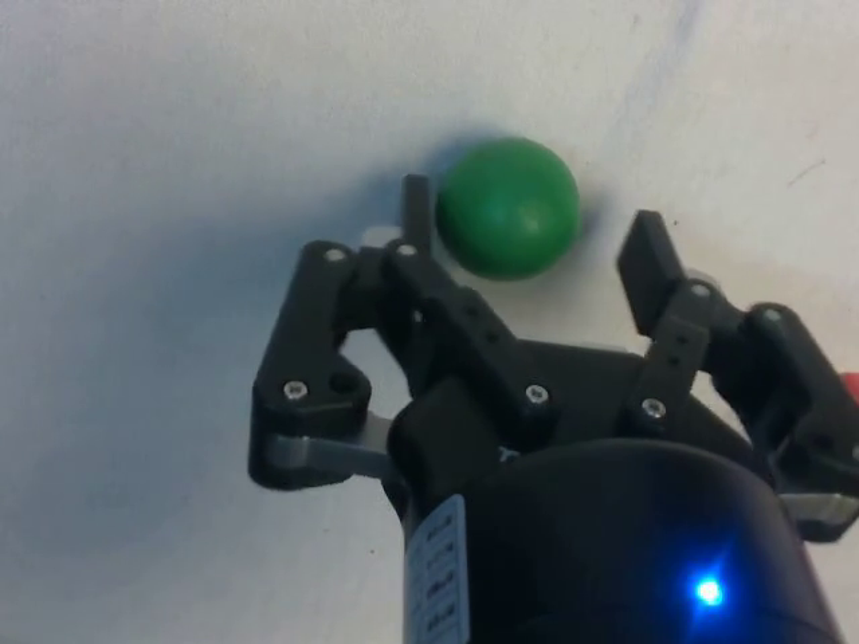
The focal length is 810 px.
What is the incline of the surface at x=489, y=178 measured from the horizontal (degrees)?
58
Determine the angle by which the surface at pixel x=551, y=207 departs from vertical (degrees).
49
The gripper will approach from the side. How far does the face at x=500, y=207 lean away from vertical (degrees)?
57
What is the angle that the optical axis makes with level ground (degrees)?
53
